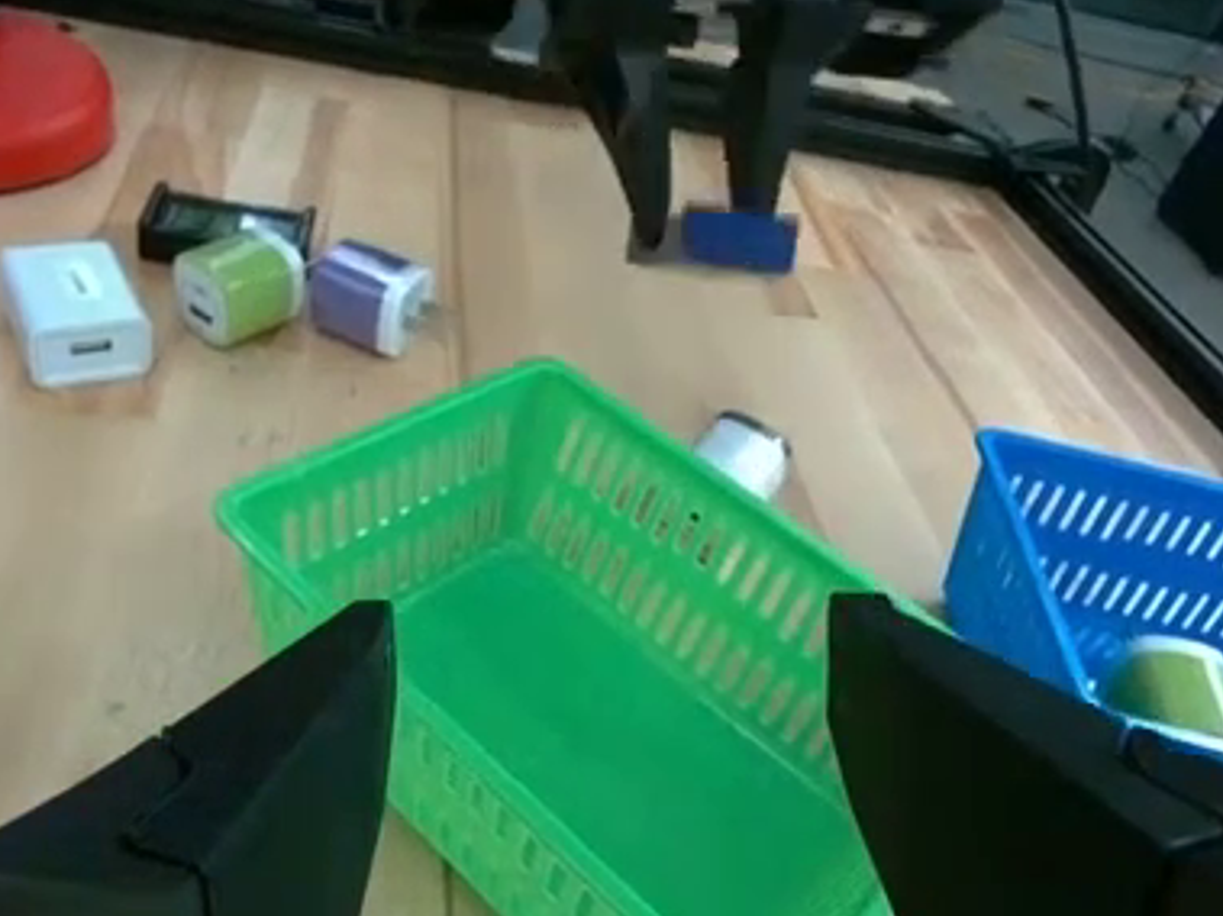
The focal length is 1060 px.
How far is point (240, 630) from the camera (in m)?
0.272
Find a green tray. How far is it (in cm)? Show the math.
Location: (614, 778)
Endpoints: (436, 845), (776, 515)
Size in pixels = sqrt((776 - 436)^2 + (845 - 515)^2) = 474 px
True size ≈ 11.2 cm
Depth = focal length * true size / size in pixels = 1060 * 11.2 / 474 = 25.0 cm
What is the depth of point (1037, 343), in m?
0.501
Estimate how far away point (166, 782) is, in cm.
6.8
